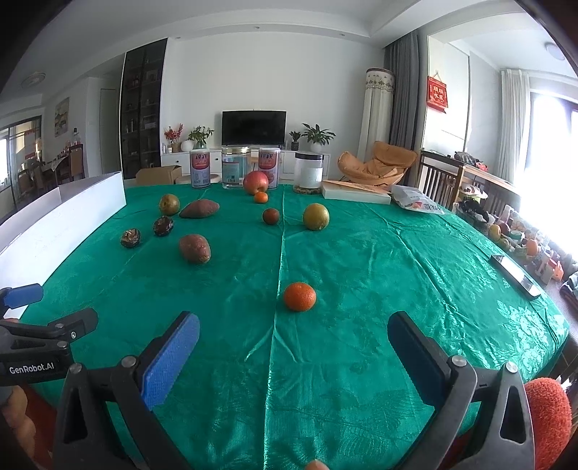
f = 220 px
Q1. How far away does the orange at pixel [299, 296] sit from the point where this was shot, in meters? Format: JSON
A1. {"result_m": 0.224}

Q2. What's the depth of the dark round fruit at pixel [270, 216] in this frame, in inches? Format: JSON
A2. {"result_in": 15.9}

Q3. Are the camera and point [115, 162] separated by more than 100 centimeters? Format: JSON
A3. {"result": true}

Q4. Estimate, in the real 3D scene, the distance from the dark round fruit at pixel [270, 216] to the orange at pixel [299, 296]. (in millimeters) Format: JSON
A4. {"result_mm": 215}

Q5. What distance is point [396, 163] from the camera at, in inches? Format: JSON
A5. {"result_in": 83.2}

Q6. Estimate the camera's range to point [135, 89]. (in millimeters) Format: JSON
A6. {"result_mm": 1972}

